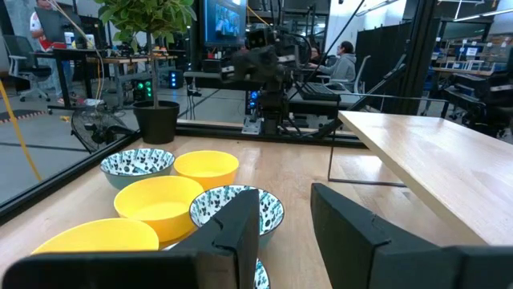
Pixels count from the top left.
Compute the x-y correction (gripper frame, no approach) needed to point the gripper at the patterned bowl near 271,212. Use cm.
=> Move 0.6 centimetres right and 14.7 centimetres down.
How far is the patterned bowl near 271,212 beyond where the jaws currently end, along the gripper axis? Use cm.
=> Close to 20.3 centimetres.
